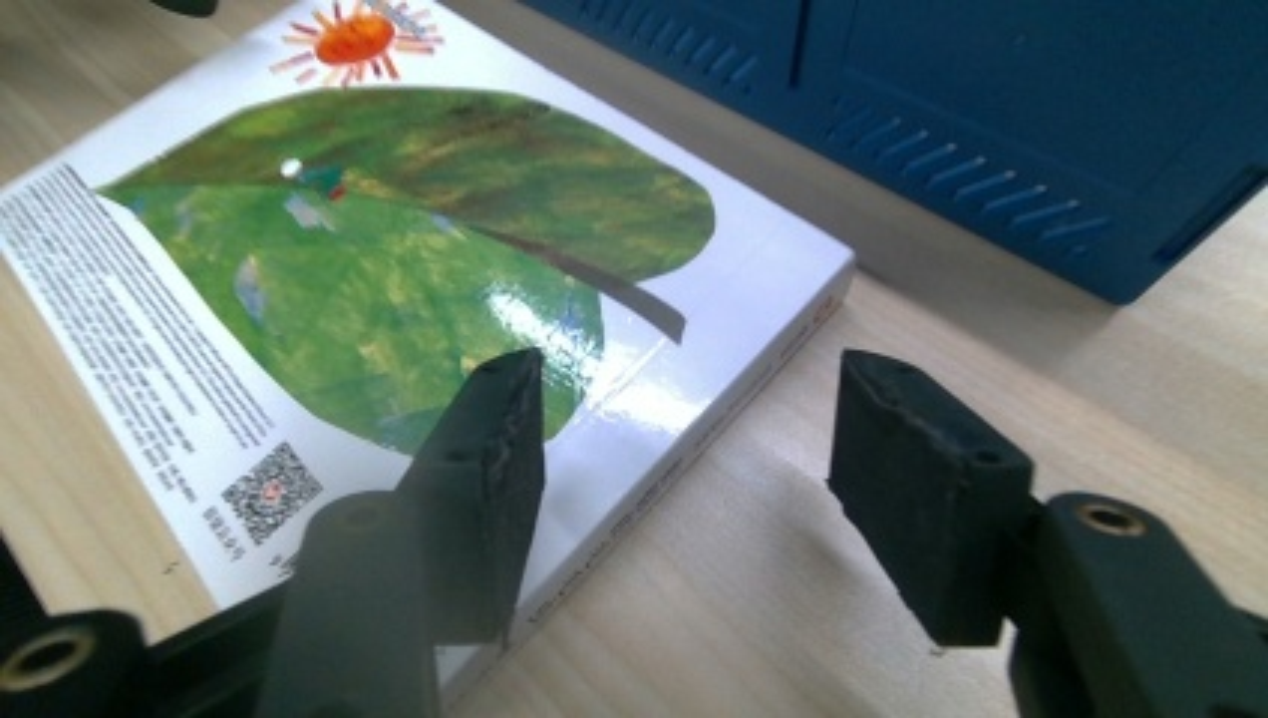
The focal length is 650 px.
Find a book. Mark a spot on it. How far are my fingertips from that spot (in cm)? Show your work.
Where the fingertips would meet: pixel (684, 408), depth ≈ 11.2 cm
Book: pixel (372, 210), depth ≈ 15.2 cm
Forward = object depth - fingertip depth = 15.2 - 11.2 = 4.0 cm
Right of the fingertips ≈ -7.0 cm
Down from the fingertips ≈ -4.3 cm
Distance = √(forward² + right² + down²) = √(4.0² + (-7.0)² + (-4.3)²) = 9.1 cm
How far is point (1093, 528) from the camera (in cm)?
6.2
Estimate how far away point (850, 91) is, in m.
0.14
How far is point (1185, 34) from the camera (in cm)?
9.8
